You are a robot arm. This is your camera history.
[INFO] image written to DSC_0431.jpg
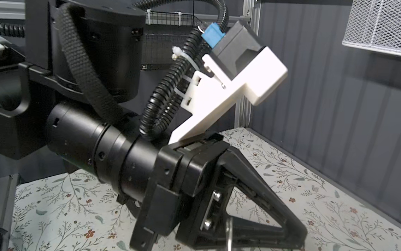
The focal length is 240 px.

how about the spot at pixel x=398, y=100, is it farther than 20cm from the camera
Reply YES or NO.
YES
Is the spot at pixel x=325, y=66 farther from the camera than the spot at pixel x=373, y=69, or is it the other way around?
spot at pixel x=325, y=66
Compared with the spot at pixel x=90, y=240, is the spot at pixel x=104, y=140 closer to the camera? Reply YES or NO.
YES
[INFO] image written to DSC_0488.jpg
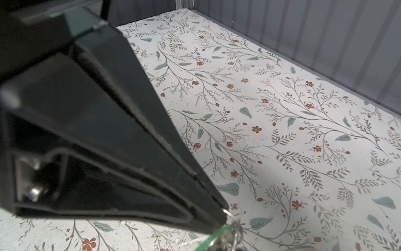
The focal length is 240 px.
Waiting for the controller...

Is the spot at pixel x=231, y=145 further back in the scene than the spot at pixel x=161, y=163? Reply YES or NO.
YES
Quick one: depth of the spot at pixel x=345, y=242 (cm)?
27.8
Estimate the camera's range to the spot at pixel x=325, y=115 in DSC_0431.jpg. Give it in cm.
65.8
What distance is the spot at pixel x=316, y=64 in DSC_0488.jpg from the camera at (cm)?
57.0
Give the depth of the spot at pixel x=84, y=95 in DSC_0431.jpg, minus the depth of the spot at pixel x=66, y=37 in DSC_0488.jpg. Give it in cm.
8.8
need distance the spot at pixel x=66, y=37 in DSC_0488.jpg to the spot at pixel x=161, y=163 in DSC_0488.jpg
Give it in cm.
4.7
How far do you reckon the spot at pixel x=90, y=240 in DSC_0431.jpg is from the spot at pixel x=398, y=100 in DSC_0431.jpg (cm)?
70.6
